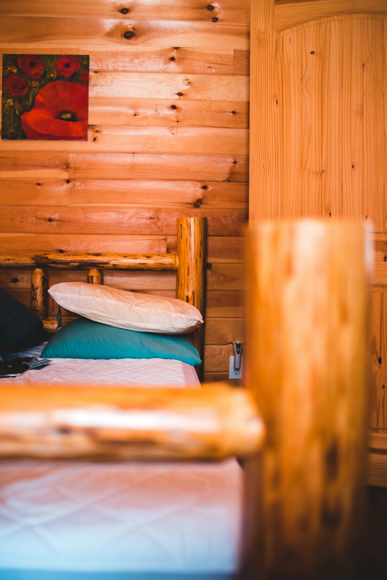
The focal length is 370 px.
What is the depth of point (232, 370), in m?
2.100
